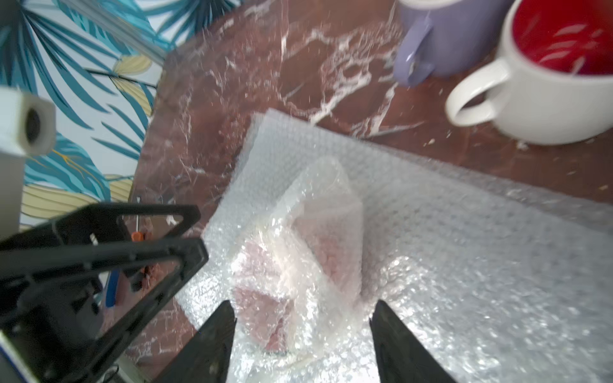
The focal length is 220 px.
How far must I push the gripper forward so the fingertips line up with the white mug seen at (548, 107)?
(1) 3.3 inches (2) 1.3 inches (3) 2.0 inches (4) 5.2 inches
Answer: (1) 3.3 inches
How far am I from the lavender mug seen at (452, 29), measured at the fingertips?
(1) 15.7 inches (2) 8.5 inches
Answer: (2) 8.5 inches
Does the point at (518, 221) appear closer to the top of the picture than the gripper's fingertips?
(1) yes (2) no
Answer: (1) yes
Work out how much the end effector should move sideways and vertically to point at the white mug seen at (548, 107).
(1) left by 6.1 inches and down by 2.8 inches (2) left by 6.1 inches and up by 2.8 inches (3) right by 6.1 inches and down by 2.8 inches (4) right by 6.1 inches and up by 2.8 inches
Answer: (4) right by 6.1 inches and up by 2.8 inches
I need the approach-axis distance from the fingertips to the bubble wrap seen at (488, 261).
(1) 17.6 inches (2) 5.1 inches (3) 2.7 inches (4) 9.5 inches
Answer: (3) 2.7 inches
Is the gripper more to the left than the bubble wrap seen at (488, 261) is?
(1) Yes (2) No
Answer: (1) Yes
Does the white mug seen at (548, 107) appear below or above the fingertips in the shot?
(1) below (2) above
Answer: (2) above
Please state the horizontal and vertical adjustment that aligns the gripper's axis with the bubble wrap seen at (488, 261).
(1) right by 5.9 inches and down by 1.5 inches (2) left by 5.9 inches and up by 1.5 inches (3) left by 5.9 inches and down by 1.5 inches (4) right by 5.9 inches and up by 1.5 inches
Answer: (1) right by 5.9 inches and down by 1.5 inches
